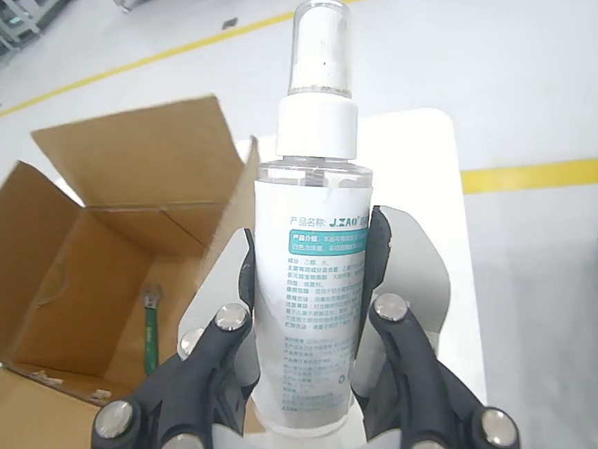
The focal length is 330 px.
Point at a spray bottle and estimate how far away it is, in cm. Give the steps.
Position in the image: (312, 196)
Endpoints: (256, 217), (368, 218)
Size in pixels = sqrt((368 - 256)^2 + (218 - 217)^2) = 112 px
Physical size ≈ 3.7 cm
Distance = focal length * physical size / size in pixels = 330 * 3.7 / 112 = 10.9 cm
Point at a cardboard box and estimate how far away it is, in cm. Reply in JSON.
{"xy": [54, 275], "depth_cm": 45.1}
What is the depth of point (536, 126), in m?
1.16
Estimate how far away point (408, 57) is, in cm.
156.4
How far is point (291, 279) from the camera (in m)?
0.11
